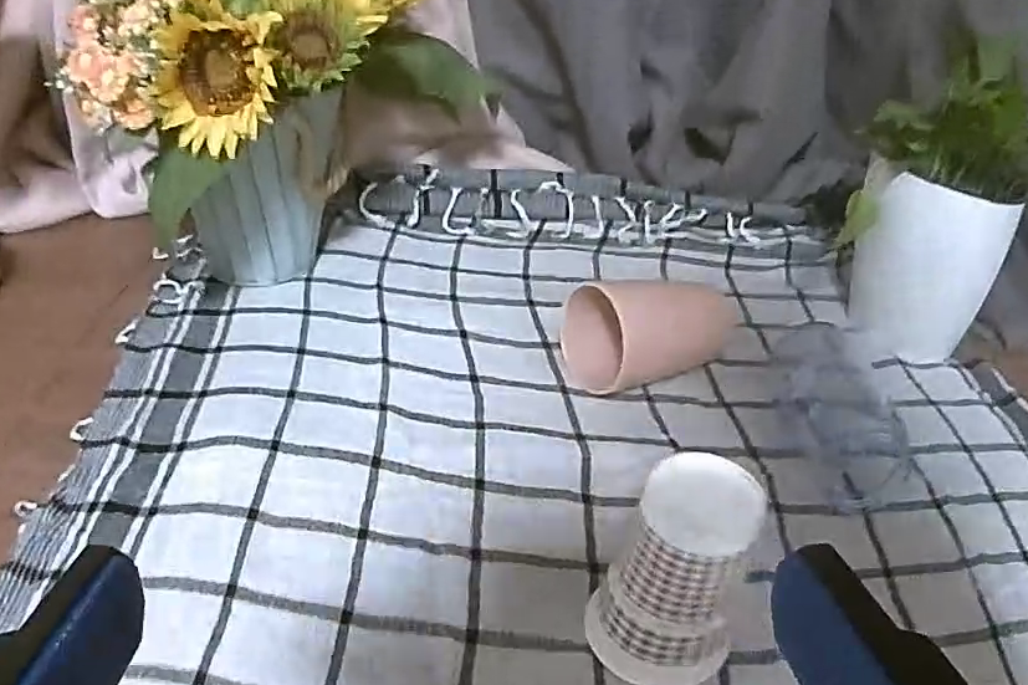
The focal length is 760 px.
- If an outpainting tool extended the scene outward past the sunflower vase, away from the white checked paper cup at (675,571), which border would grow, left or right?
= left
- If the arm on the image's left takes whichever of the two is further left, which does it take, the sunflower vase or the pink cup at (642,332)?
= the sunflower vase
